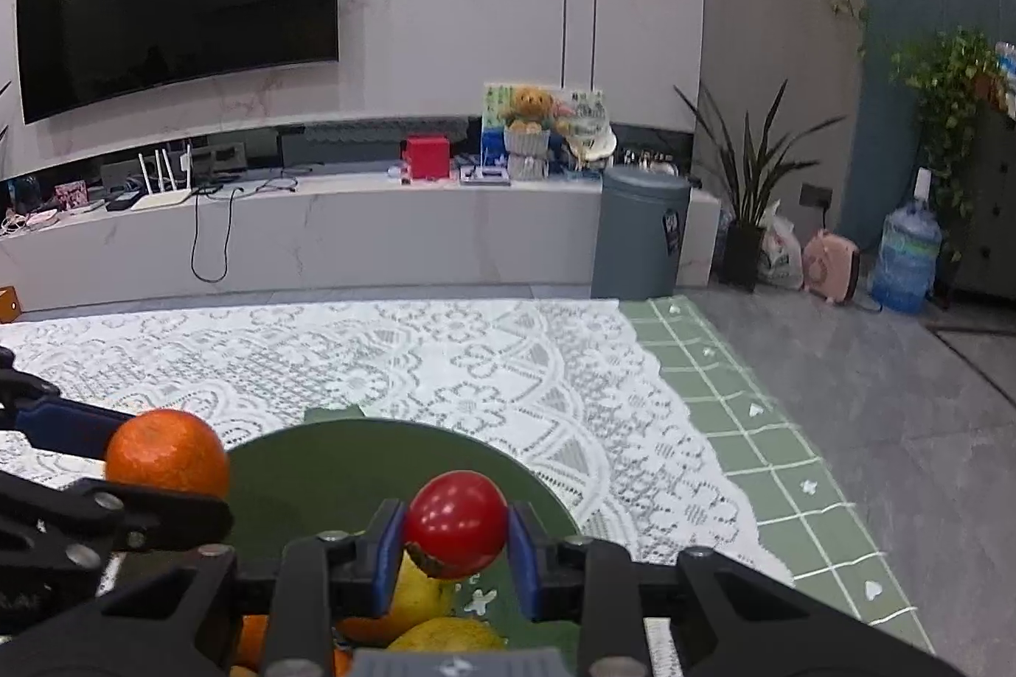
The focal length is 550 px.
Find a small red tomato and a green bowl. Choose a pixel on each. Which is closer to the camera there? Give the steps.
Small red tomato: at (456, 524), depth ≈ 13.6 cm
Green bowl: at (312, 477), depth ≈ 28.1 cm
Comparison: 13.6 < 28.1
Answer: small red tomato
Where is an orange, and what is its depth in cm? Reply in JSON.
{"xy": [161, 447], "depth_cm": 14.8}
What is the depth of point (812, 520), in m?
0.317
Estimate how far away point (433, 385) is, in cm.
46.1
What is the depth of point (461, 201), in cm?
153.3
